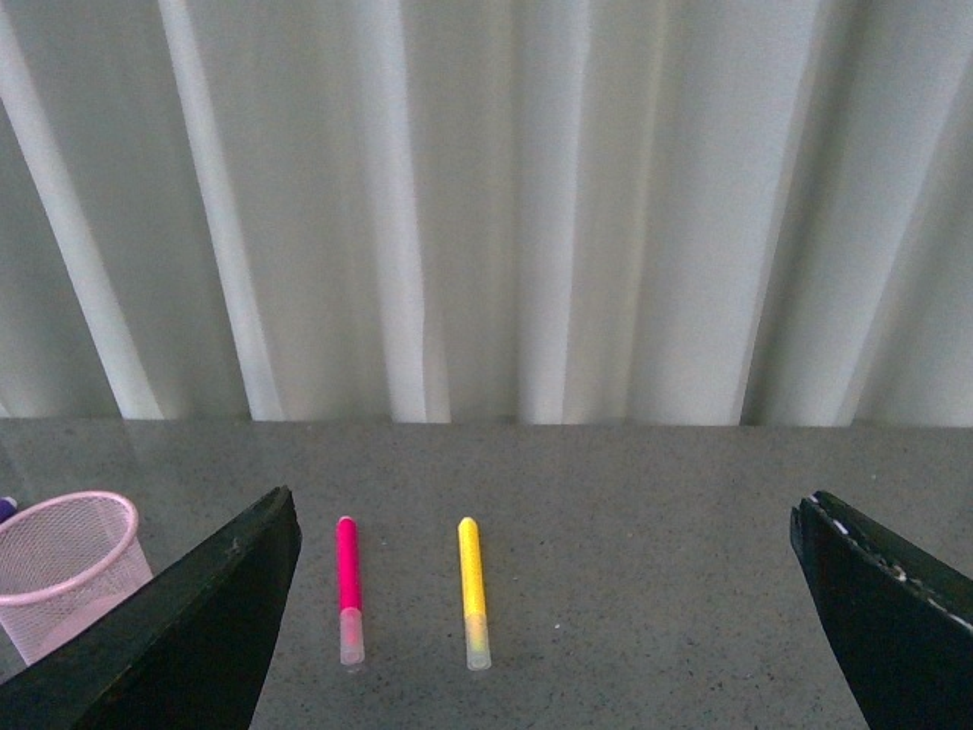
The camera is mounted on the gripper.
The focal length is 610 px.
The pink pen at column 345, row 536 lies at roughly 48.4 centimetres from the camera.
Compared with the jaws, the pink pen is off to the left.
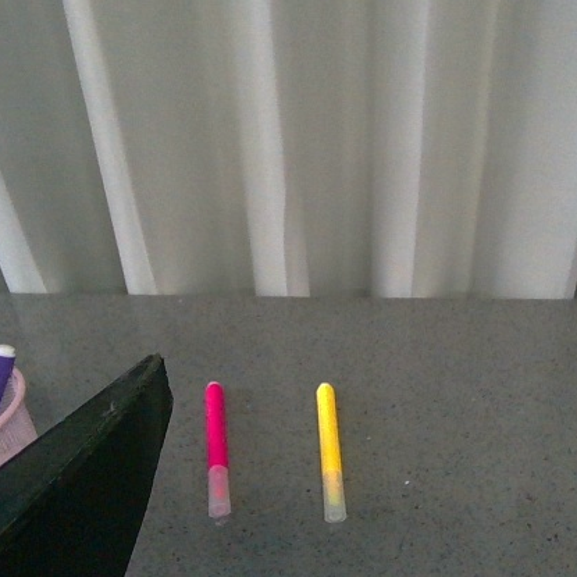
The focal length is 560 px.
The pink pen lies at roughly 45.5 centimetres from the camera.
Compared with the jaws, the pink pen is off to the left.
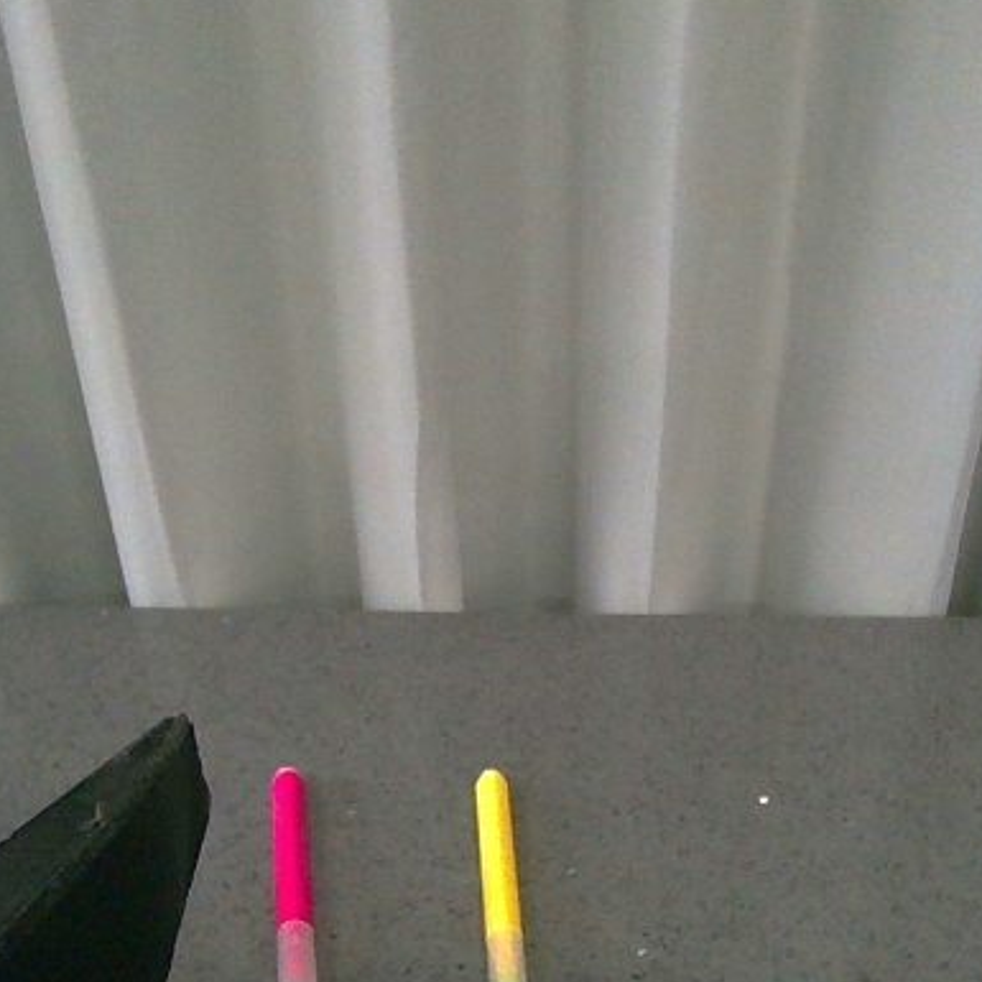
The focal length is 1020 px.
The pink pen lies at roughly 46.8 centimetres from the camera.
Compared with the jaws, the pink pen is off to the left.
